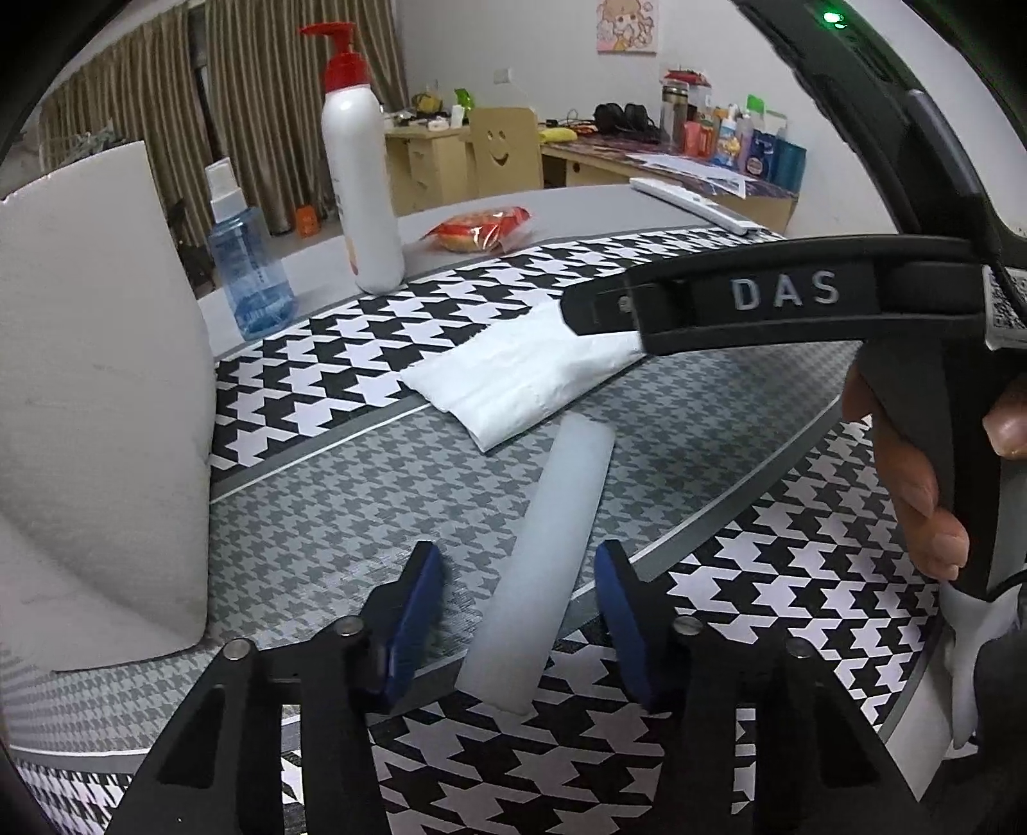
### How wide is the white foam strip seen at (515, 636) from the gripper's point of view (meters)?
0.022 m.

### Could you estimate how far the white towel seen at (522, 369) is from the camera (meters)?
0.165 m.

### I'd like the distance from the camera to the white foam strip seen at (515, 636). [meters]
0.104 m.

